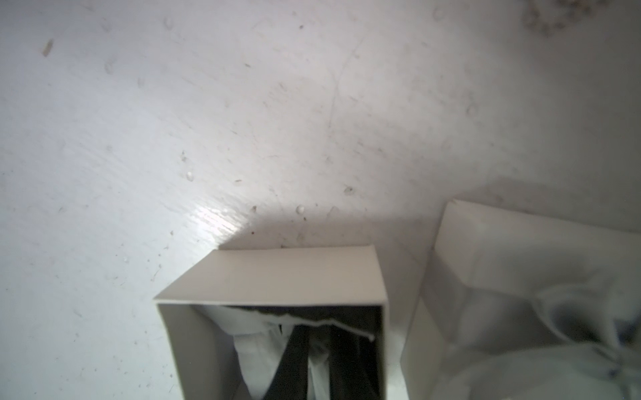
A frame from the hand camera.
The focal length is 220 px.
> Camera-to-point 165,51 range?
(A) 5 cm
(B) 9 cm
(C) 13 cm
(B) 9 cm
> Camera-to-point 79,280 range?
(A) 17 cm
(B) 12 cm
(B) 12 cm
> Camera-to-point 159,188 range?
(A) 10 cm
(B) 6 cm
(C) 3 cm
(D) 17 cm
(A) 10 cm
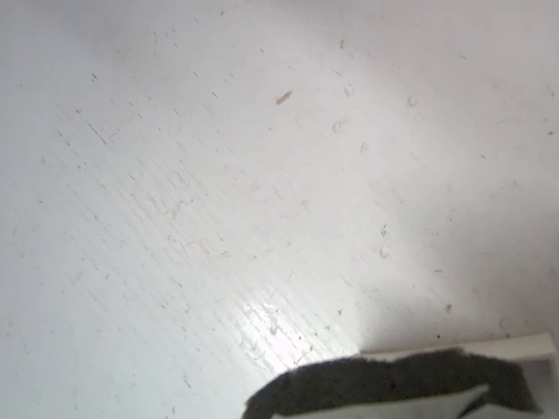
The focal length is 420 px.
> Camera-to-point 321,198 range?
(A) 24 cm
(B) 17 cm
(B) 17 cm
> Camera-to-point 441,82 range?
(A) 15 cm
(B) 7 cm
(A) 15 cm
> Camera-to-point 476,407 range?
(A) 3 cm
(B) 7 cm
(B) 7 cm
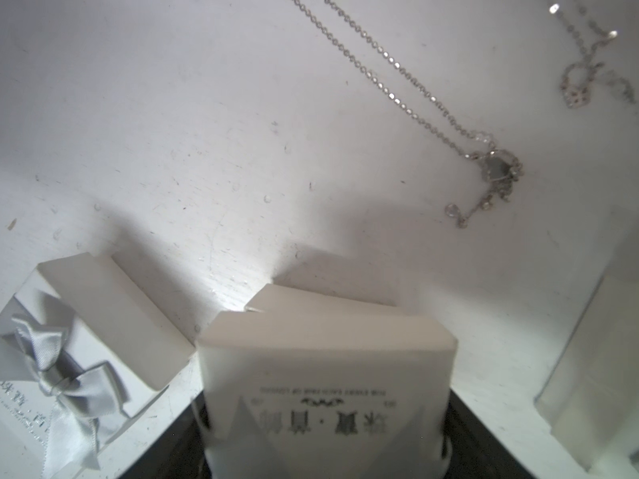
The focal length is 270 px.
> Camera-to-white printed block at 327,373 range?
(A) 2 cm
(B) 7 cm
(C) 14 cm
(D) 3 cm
(B) 7 cm
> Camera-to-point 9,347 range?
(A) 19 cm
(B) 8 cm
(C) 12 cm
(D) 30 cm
(C) 12 cm
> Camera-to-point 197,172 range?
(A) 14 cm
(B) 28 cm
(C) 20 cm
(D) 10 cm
(A) 14 cm
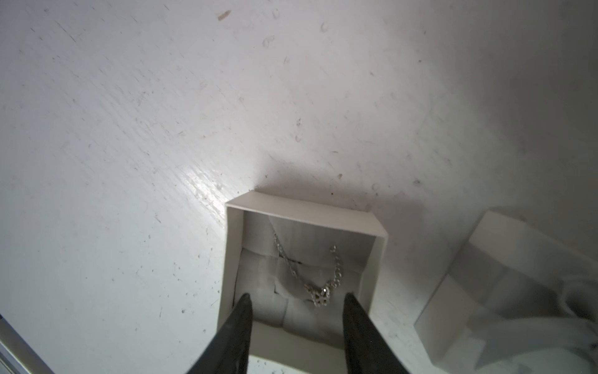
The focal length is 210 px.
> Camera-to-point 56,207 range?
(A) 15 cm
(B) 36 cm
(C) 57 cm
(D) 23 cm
(A) 15 cm
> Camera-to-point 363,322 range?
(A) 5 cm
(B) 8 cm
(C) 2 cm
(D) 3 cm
(B) 8 cm
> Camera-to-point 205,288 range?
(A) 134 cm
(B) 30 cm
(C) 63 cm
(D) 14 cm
(D) 14 cm
